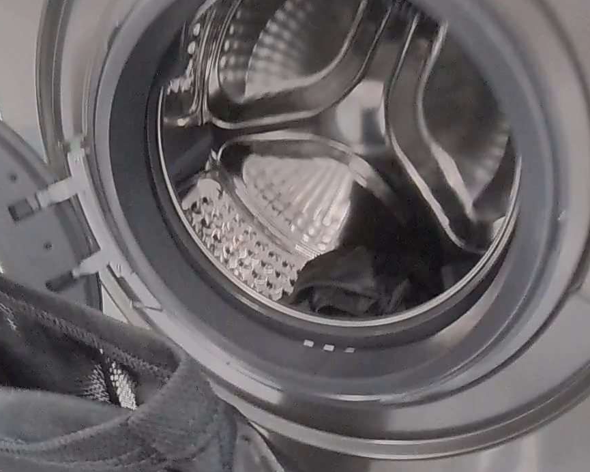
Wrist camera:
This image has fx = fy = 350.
If you measured from the camera, would the drum at x=361, y=273 or point x=147, y=315 be closer?
point x=147, y=315
How far does point x=166, y=164 lie from the point of view of this shot?
roughly 34.1cm
Can you tell how far point x=474, y=86 is from the camera?
roughly 38.8cm
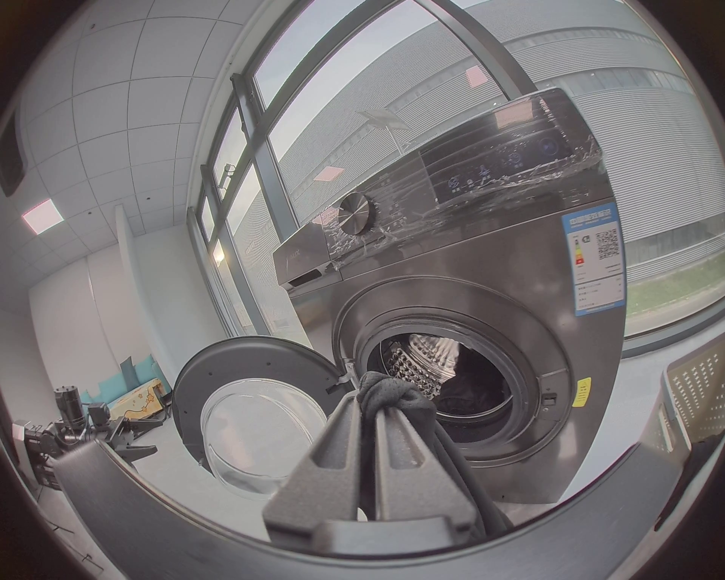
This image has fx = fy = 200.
If you measured from the camera, would point x=425, y=342 or point x=442, y=274 be closer?
point x=442, y=274
How far does the washing machine at x=491, y=249 lie from the point of view of this shot?
roughly 18.7cm
Can you tell how far point x=293, y=156 is from the camera?
roughly 122.7cm
